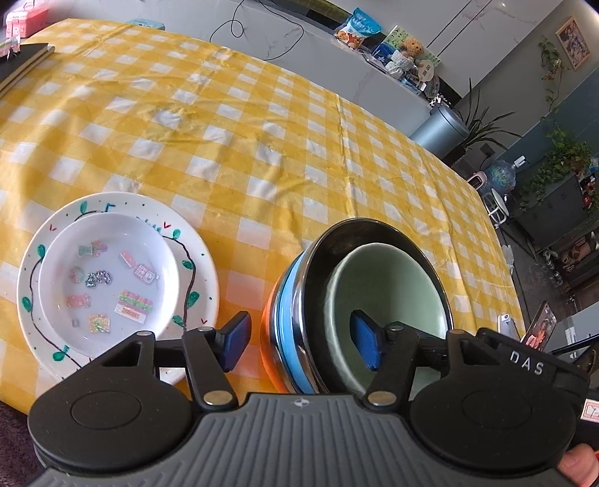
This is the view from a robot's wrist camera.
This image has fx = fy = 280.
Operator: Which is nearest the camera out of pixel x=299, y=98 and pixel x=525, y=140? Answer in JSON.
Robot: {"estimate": "pixel x=299, y=98"}
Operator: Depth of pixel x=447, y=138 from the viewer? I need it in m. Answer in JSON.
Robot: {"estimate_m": 1.4}
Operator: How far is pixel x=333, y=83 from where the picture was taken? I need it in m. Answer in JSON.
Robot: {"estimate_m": 1.4}
